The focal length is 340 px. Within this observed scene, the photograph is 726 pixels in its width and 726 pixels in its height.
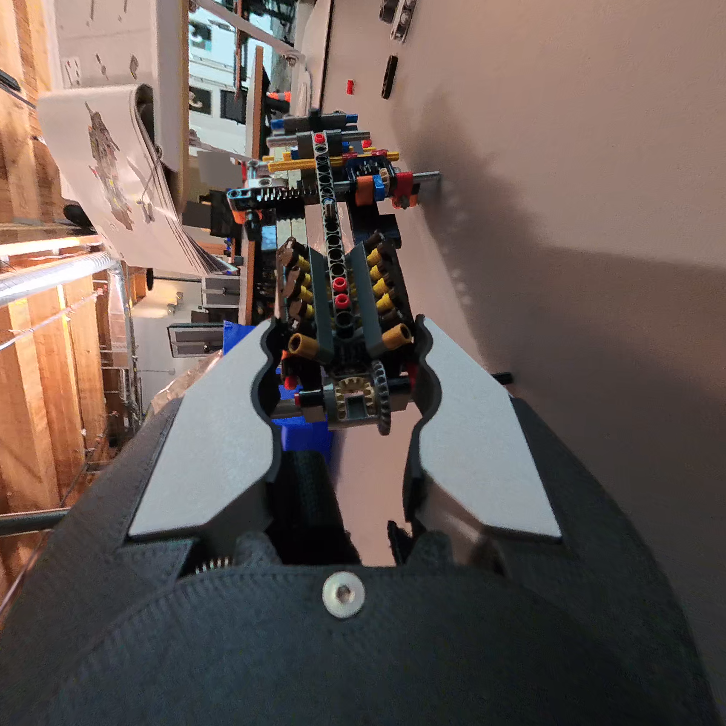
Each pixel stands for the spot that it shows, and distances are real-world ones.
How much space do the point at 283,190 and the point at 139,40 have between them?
1.284 feet

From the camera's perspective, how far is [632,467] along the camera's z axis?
0.316 ft

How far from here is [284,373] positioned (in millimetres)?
133

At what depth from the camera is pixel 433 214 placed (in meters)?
0.183

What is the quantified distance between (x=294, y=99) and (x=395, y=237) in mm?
575

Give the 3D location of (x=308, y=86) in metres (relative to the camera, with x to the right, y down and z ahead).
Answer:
(-0.071, -0.356, 0.428)

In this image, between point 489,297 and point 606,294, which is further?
point 489,297

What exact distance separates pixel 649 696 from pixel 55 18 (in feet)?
2.424

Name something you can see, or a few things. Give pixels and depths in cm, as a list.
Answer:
- beige table (580, 169): 11.0 cm
- open instruction booklet (115, 169): 40.6 cm

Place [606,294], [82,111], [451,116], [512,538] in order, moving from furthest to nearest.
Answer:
[82,111] > [451,116] > [606,294] > [512,538]

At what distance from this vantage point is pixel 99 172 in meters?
0.420

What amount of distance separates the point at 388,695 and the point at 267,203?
18.5cm

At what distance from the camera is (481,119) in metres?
0.150

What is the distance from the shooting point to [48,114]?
406mm

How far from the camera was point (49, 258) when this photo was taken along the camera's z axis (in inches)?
164.63

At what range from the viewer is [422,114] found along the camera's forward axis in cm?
19.5

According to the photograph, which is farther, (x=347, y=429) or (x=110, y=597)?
(x=347, y=429)

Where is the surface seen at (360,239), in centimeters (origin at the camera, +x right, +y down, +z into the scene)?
(-0.2, -6.1, 16.6)
